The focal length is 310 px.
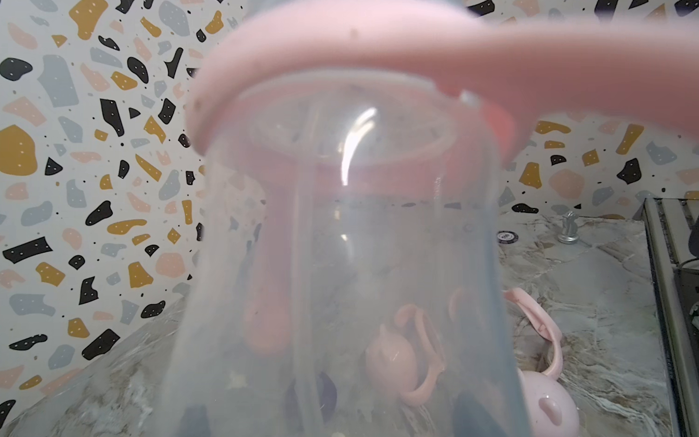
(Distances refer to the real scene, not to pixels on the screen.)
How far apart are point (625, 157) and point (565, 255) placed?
238 millimetres

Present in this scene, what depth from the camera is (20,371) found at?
0.432 metres

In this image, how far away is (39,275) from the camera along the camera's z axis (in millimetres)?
447

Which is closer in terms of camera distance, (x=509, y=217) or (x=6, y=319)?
(x=6, y=319)

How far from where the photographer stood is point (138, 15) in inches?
21.37

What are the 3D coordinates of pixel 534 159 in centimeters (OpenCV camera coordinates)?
(37.7, -11.0, 68.3)

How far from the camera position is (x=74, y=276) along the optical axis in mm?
485

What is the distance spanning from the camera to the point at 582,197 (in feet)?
2.198

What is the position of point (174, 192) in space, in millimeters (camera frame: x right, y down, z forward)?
(-363, -50, 616)

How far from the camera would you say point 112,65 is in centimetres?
51.3

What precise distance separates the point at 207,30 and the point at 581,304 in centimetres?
80.3

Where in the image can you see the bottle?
(340, 280)

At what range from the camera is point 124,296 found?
551 millimetres

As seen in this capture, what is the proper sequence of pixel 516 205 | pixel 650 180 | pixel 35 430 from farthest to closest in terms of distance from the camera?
pixel 516 205, pixel 650 180, pixel 35 430

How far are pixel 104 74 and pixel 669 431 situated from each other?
2.759ft

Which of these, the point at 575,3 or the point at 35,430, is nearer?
the point at 35,430

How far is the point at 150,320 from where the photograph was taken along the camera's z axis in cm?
57.6

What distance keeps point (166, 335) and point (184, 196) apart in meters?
0.267
